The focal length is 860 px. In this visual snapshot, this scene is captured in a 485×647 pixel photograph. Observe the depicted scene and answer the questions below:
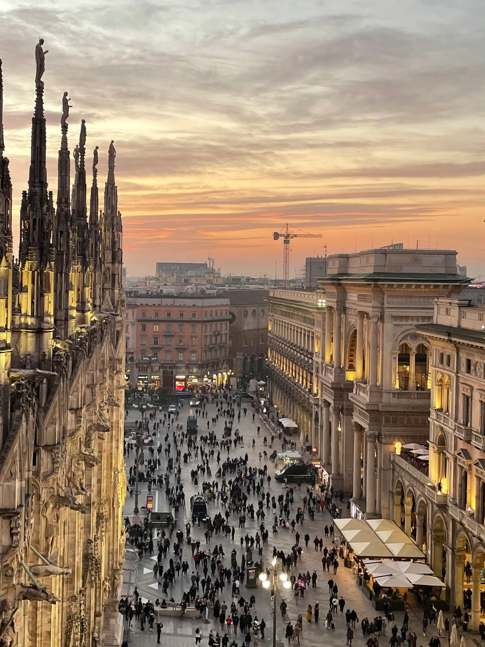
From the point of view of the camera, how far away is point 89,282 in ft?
115

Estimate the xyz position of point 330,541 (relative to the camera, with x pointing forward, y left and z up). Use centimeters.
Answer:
(5450, -542, -1359)

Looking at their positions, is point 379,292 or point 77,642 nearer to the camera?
point 77,642

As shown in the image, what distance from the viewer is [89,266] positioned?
114 ft

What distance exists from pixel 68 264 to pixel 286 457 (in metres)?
48.6

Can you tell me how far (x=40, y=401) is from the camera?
1757cm

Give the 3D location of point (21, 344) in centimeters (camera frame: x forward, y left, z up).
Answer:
(1963, 513, -49)

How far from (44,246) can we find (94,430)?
39.6 feet

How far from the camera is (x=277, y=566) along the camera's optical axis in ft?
142

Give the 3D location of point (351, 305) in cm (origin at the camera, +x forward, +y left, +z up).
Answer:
(6885, -856, 143)

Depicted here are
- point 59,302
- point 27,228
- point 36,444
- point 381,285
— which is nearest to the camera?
point 36,444

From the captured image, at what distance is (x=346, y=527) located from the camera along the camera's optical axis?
4899 cm

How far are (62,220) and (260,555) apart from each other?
29498 millimetres

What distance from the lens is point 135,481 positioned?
6630cm

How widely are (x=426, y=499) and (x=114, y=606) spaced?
19.8m

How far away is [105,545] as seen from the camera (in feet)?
122

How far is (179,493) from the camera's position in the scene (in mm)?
59615

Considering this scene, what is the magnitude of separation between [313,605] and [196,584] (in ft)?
19.9

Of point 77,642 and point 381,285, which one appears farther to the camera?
point 381,285

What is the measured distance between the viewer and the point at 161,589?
44119mm

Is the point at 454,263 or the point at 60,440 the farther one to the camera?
the point at 454,263

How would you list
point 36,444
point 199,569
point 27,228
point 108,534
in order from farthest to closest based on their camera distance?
point 199,569 > point 108,534 > point 27,228 > point 36,444

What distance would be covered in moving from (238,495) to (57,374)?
4244 centimetres
